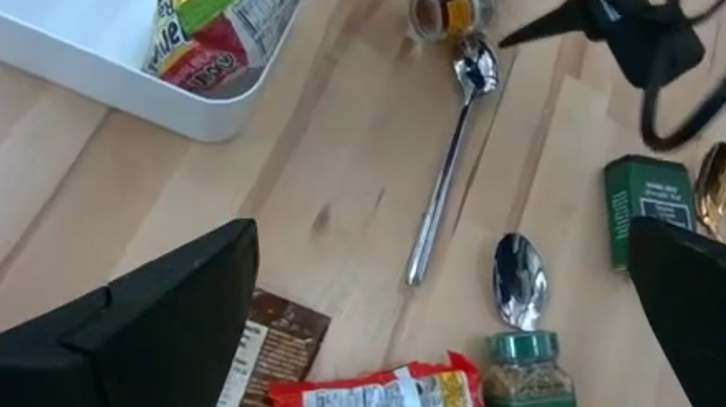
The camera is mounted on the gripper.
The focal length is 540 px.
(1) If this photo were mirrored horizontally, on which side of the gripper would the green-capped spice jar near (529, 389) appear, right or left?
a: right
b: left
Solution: b
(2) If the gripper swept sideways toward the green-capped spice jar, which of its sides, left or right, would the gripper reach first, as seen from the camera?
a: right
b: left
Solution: b
